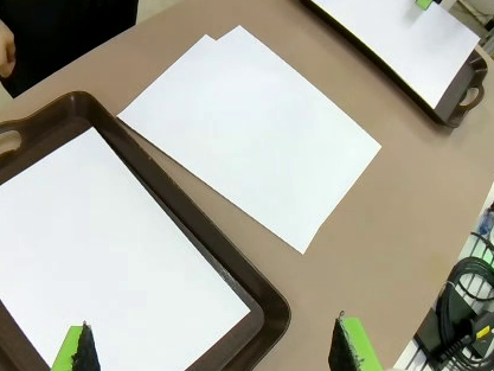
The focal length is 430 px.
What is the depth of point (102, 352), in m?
0.426
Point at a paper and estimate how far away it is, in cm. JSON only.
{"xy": [70, 242], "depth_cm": 46.4}
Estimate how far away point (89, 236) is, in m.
0.471
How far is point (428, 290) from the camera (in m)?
0.538
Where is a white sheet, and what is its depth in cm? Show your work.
Location: (231, 112)
Edge pixels: (172, 66), (344, 194)
Apparent span = √((344 - 172)² + (194 - 66)²) = 214 px
Real span ≈ 30.2 cm
Distance from the camera = focal length · real span / apparent span = 430 · 30.2 / 214 = 60.7 cm
